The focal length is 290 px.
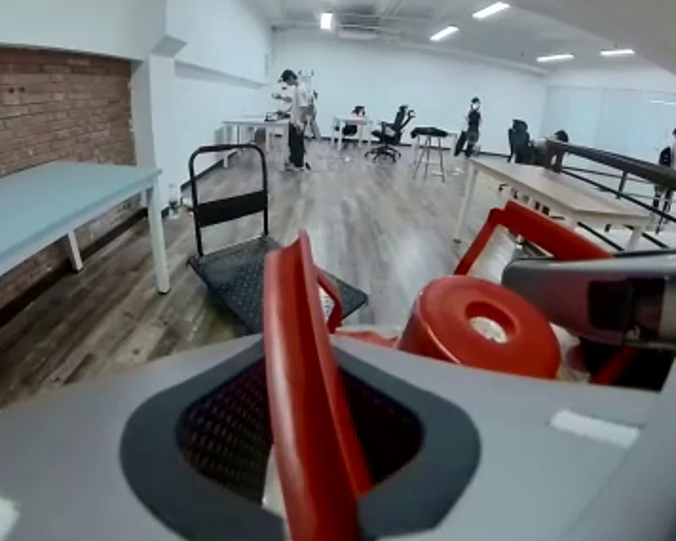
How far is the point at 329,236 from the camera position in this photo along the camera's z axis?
2.331 metres

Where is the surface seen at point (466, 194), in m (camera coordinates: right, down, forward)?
(1.080, -0.585, 2.275)

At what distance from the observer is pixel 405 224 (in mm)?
2703

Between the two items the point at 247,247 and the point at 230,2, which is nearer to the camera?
the point at 247,247

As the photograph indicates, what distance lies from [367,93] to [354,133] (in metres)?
1.032

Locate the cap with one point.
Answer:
(483, 325)

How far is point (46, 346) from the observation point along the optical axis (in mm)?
947

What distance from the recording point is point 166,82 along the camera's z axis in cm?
173.6

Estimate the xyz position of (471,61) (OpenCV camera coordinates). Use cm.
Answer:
(341.4, -465.5, 541.2)

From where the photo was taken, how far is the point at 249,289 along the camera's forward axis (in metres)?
1.398

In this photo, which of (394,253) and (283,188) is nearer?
(394,253)

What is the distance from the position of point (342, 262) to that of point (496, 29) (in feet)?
22.745

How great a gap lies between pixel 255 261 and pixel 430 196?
2720mm

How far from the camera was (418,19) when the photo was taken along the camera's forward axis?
4871mm

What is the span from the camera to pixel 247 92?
4628 mm

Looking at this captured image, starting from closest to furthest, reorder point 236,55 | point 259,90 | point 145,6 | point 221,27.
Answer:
point 145,6
point 221,27
point 236,55
point 259,90

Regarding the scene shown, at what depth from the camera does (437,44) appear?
5.214 metres

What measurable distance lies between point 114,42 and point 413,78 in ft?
20.908
